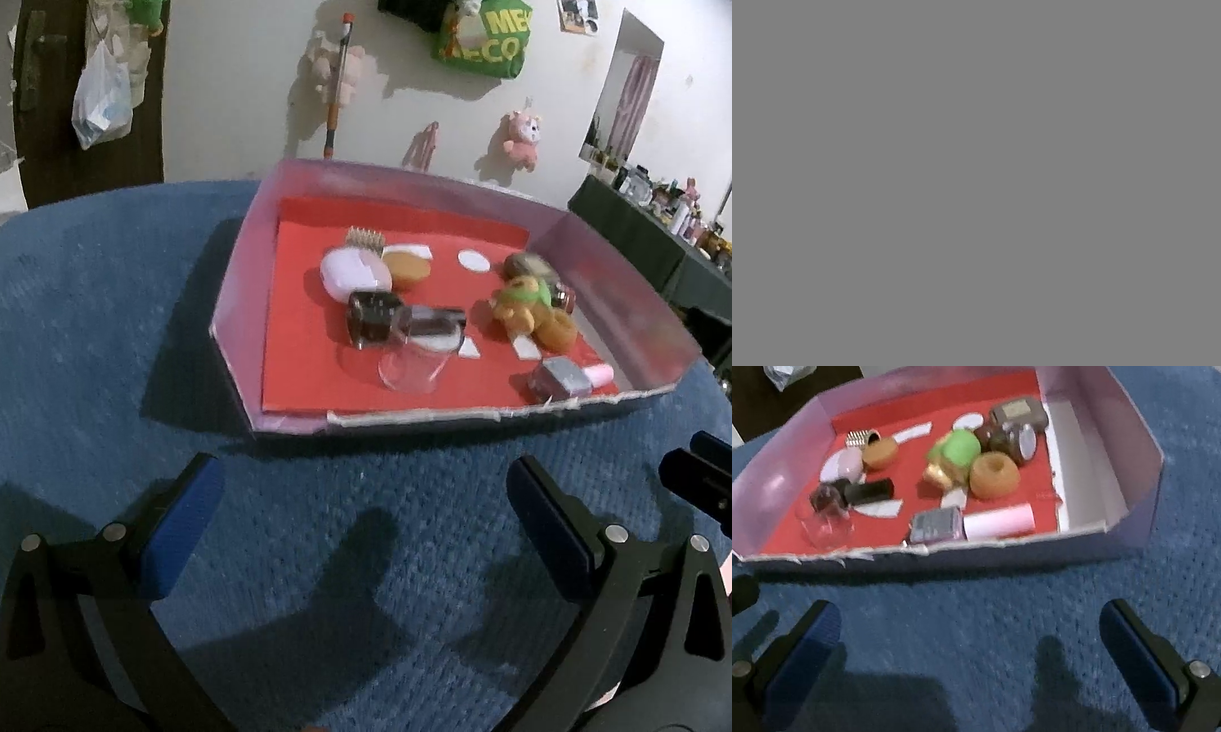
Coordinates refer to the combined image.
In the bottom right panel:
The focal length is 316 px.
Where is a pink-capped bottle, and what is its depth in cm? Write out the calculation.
Position in the image: (968, 523)
Opposite edges: (964, 530), (1033, 517)
Size in pixels = sqrt((1033 - 964)**2 + (530 - 517)**2) = 70 px
True size ~ 4.1 cm
Distance = focal length * true size / size in pixels = 316 * 4.1 / 70 = 18.5 cm
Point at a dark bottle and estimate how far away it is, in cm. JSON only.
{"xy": [860, 493], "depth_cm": 25.1}
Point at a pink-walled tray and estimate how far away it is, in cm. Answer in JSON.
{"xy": [1138, 444], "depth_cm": 14.7}
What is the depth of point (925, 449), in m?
0.30
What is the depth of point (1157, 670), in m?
0.07
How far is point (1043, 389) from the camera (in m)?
0.31
